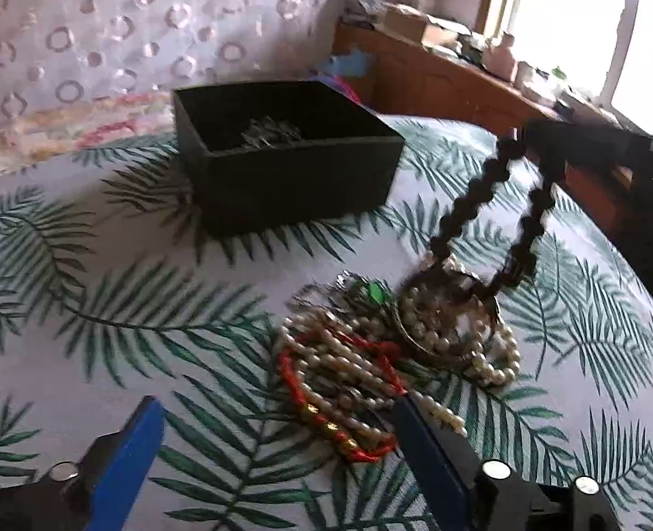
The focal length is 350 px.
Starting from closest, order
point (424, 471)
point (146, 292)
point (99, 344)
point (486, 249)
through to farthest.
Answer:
point (424, 471), point (99, 344), point (146, 292), point (486, 249)

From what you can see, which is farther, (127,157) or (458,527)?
(127,157)

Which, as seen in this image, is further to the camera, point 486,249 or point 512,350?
point 486,249

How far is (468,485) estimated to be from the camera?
0.070 m

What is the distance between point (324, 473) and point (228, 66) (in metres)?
2.135

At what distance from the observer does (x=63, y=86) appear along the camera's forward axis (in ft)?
4.288

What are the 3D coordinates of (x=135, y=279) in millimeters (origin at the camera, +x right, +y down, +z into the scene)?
(-102, 6, 170)

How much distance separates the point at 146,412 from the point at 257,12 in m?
2.133

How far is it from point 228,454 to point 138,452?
0.172 ft

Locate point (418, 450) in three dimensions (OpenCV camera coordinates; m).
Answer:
(0.030, 0.055, 0.095)

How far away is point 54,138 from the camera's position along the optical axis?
0.814 metres

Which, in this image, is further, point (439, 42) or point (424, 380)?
point (439, 42)

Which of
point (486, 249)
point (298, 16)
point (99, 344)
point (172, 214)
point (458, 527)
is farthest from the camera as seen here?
point (298, 16)

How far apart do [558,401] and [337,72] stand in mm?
1834

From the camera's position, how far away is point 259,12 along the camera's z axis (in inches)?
62.93

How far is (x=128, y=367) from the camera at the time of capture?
13.5 centimetres

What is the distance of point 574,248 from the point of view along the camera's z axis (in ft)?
0.946

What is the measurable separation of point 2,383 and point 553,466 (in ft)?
0.941

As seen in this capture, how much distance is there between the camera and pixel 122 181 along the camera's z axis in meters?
0.230

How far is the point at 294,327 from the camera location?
16.6 cm

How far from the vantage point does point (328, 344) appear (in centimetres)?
15.7

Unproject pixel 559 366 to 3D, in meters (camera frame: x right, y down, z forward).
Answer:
(0.152, 0.058, 0.184)

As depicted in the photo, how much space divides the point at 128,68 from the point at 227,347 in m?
1.987
